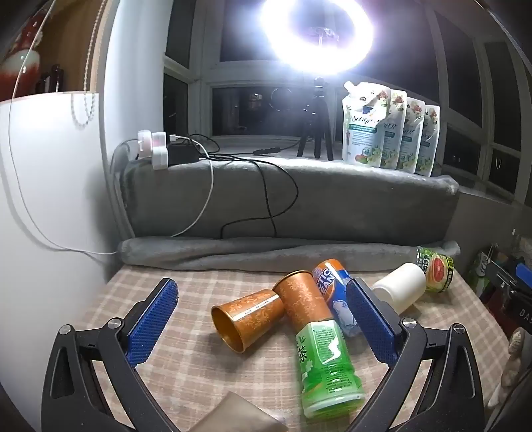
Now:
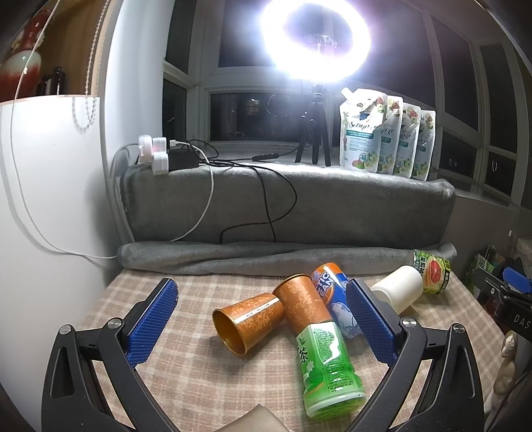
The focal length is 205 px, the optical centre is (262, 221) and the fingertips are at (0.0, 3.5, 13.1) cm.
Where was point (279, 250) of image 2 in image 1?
[280, 245]
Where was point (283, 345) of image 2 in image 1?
[282, 343]
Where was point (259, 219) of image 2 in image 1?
[260, 214]
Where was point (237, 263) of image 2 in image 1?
[237, 258]
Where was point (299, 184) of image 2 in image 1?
[301, 179]
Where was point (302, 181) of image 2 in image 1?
[303, 176]
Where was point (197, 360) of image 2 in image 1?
[195, 357]
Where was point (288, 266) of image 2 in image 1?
[289, 261]
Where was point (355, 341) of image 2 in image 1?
[356, 340]
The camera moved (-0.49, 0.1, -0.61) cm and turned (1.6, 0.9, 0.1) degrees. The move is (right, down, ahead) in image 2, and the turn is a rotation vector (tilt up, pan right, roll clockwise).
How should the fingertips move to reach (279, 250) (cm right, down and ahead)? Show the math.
Match in image 1: (280, 245)
Lens distortion: small
Without the rotation = (280, 245) rotated by (-1.6, -0.9, -0.1) degrees = (277, 251)
Parallax in x = 277 − 279 = -2 px, too small to triangulate
Estimated depth ≈ 39.4 cm
Right of the camera = (x − centre x) × depth ÷ focal length = (279 − 262) × 39.4 ÷ 205 = 3.3 cm
Down from the camera = (y − centre y) × depth ÷ focal length = (250 − 221) × 39.4 ÷ 205 = 5.6 cm
From the fingertips = (right, down, depth) − fingertips = (3.3, 5.6, 39.4) − (0.0, 3.5, 13.1) = (3.3, 2.1, 26.3) cm
Between the fingers? no
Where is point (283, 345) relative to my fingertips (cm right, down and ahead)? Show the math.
Match in image 1: (282, 343)
Lens distortion: too large to triangulate
Estimated depth ≈ 25.0 cm
Right of the camera ≈ 2.9 cm
Down from the camera ≈ 17.6 cm
From the fingertips = (right, down, depth) − fingertips = (2.9, 17.6, 25.0) − (0.0, 3.5, 13.1) = (2.9, 14.1, 11.9) cm
Between the fingers? no
